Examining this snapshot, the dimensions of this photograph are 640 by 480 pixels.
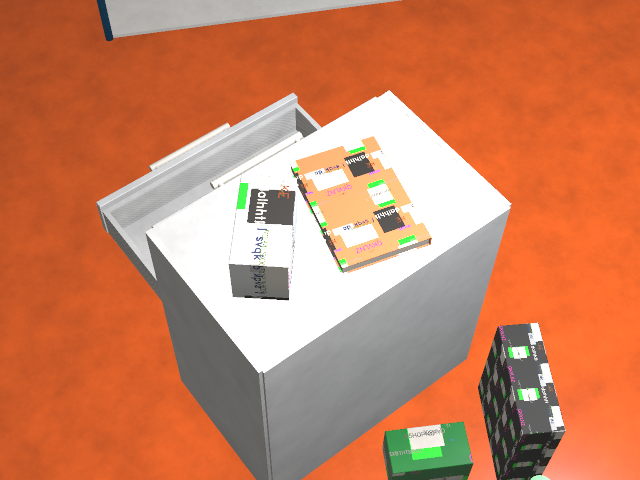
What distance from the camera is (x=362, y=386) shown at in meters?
1.376

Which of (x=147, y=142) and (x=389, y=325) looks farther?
(x=147, y=142)

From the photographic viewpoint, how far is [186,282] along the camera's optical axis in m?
1.193

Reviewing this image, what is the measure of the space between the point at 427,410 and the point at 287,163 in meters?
0.501

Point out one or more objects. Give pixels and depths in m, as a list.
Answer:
- box [428, 453]: 1.447 m

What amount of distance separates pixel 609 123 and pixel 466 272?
2.389 feet

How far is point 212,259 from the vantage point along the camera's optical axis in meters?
1.213

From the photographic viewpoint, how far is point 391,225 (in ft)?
4.016

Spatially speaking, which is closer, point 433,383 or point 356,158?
point 356,158

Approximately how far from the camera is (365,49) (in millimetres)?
2002

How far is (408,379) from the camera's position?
148.8cm

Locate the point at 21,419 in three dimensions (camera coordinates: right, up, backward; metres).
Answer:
(-0.468, -0.282, -1.543)

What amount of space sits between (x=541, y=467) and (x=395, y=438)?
0.706 ft

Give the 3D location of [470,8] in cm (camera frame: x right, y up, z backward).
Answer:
(31.7, 48.7, -207.2)

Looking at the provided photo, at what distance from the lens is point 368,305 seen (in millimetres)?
1185

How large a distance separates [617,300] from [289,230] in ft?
2.511

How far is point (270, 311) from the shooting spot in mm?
1172

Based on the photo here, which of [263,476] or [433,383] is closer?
[263,476]
